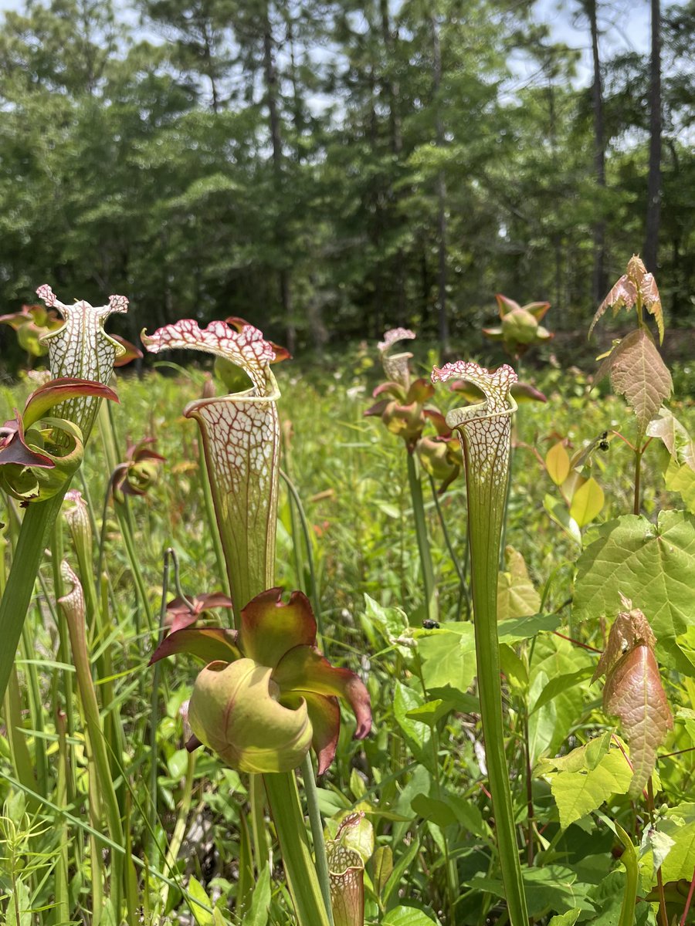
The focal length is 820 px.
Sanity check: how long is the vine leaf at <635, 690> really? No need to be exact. ~11 cm
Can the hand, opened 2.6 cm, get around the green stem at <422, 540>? Yep
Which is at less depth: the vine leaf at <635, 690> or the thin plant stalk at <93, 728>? The vine leaf
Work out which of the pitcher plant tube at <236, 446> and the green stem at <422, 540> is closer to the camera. The pitcher plant tube
